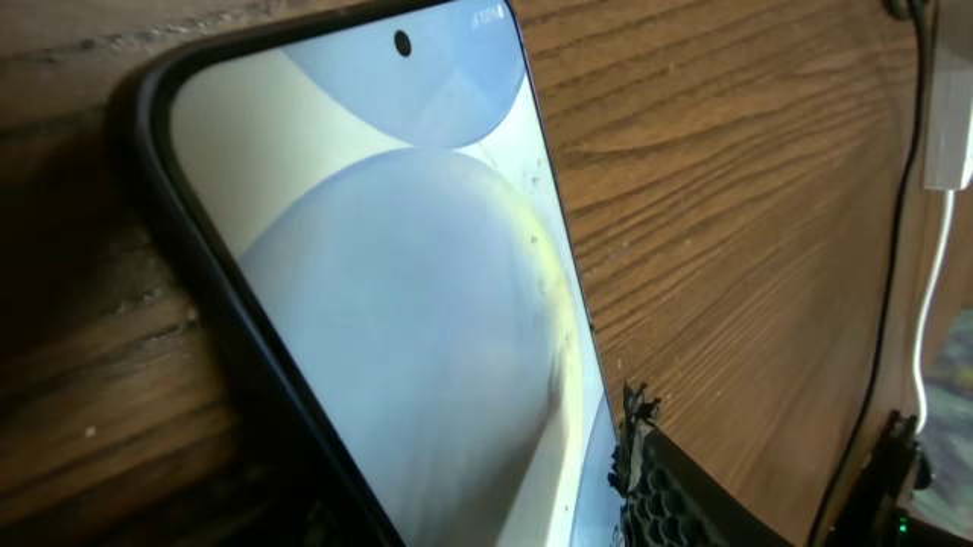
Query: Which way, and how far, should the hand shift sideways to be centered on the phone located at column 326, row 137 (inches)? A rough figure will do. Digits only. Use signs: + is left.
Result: +1
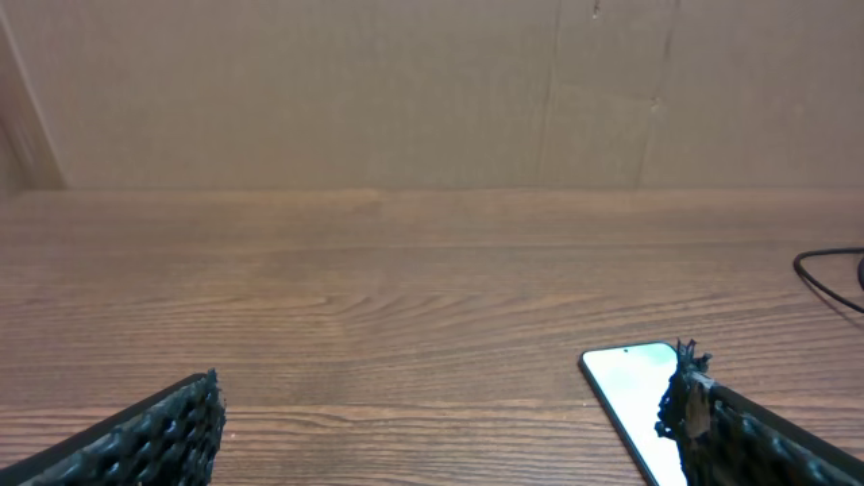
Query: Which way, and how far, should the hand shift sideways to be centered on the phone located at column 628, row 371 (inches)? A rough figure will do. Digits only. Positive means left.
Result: -6
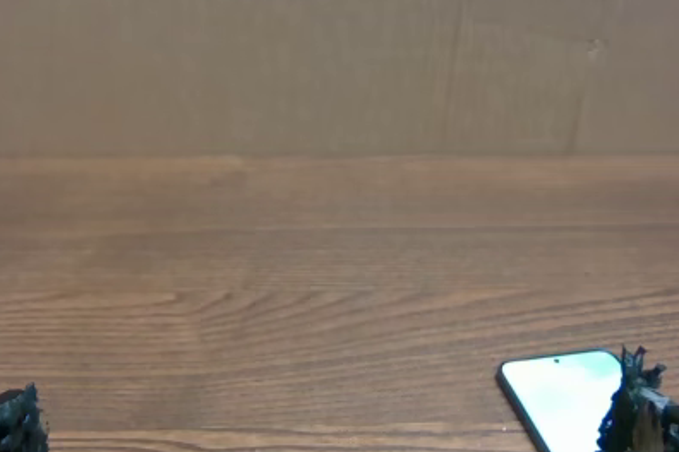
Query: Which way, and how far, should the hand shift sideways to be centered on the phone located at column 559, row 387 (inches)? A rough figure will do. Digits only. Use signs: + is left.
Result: -6
